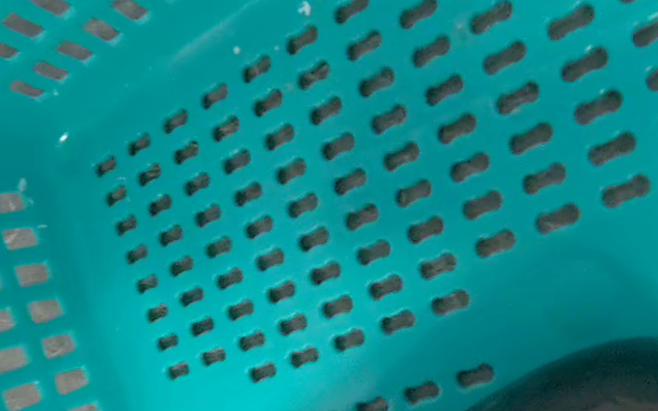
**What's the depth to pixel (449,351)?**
0.137 m.

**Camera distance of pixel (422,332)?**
0.141 m.

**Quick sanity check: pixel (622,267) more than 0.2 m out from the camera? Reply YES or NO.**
NO.

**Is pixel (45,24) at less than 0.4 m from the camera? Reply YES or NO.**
YES.

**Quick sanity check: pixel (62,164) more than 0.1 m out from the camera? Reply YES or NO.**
YES.

